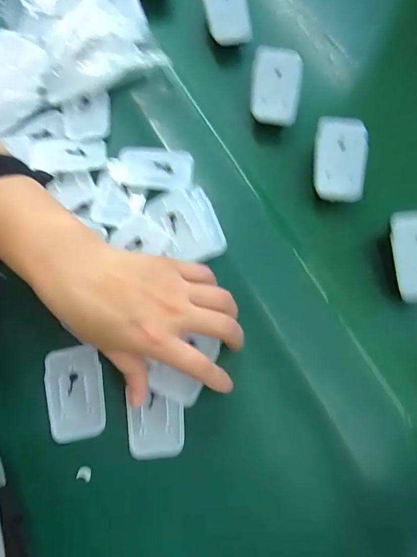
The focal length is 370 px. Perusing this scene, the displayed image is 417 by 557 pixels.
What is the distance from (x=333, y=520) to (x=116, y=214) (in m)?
0.315

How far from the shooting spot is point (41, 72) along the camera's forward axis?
1.131 feet

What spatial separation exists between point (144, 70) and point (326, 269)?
0.264 metres

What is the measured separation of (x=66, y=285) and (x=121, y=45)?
266 millimetres

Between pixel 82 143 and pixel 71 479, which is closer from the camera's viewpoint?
pixel 71 479

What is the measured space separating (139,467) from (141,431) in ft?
0.176

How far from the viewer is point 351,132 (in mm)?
331

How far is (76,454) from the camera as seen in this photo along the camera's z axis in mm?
317

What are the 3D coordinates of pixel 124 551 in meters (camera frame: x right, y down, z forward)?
(-0.068, 0.220, 0.298)

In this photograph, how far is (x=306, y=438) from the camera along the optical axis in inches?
12.40

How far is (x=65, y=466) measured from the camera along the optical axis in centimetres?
31.4

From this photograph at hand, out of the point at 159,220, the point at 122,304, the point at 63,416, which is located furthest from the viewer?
the point at 159,220

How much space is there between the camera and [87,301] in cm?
22.9

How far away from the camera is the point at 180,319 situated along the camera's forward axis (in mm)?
247

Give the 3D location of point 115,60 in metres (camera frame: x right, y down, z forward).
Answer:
(-0.089, -0.208, 0.354)

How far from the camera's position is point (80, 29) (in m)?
0.355

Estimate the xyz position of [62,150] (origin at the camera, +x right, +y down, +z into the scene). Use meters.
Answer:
(-0.139, -0.121, 0.352)

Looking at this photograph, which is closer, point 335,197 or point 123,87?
point 335,197

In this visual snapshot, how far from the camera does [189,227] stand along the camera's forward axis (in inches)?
13.09

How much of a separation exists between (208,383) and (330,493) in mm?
147

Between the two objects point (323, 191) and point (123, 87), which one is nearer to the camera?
point (323, 191)

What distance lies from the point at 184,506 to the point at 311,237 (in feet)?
0.877

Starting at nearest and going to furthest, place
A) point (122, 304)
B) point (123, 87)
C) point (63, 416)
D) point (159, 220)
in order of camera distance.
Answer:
point (122, 304) < point (63, 416) < point (159, 220) < point (123, 87)
